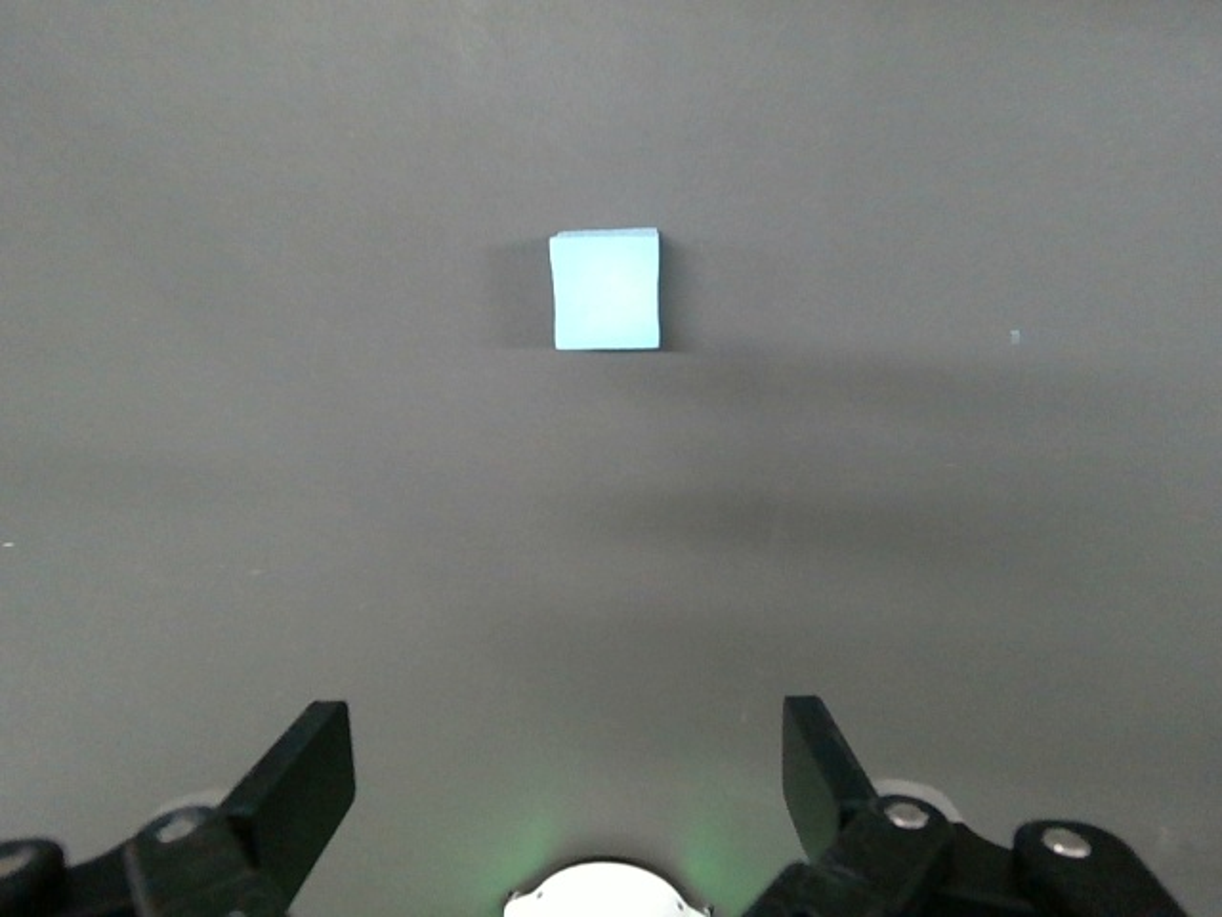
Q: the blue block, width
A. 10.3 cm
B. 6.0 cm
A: B
